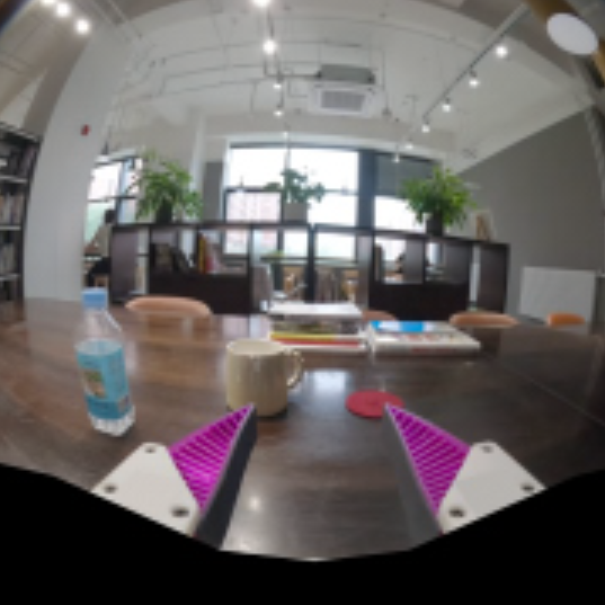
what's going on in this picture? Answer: a gripper with two purple-lined fingers is facing a dark wooden table with a few everyday items on it, in a bright room with plants and shelves behind.
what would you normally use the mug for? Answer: it's normally used for drinking things like coffee or tea.
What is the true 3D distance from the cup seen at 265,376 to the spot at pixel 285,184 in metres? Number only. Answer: 1.80
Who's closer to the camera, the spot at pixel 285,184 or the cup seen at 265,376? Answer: cup seen at 265,376
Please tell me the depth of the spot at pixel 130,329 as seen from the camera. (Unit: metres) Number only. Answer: 0.76
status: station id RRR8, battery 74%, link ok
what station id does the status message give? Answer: station id RRR8
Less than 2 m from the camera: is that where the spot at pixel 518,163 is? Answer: No.
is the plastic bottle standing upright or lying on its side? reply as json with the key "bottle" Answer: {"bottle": "upright"}
